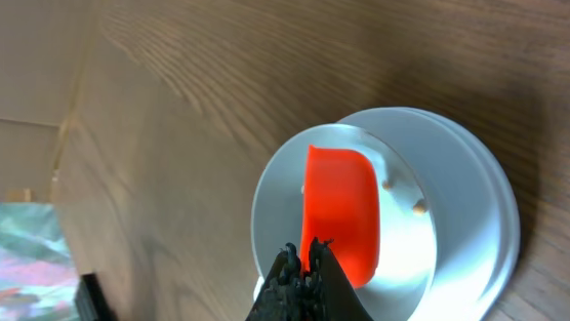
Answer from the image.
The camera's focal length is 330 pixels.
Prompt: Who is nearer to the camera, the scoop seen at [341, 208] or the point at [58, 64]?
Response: The scoop seen at [341, 208]

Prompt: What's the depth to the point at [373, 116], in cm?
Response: 22.0 cm

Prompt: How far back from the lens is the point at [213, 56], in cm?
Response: 41.8 cm

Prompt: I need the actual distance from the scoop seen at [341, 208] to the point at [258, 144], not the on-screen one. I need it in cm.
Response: 23.6 cm

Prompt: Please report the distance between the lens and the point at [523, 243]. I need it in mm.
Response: 190 mm

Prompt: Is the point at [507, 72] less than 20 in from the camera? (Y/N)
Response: Y

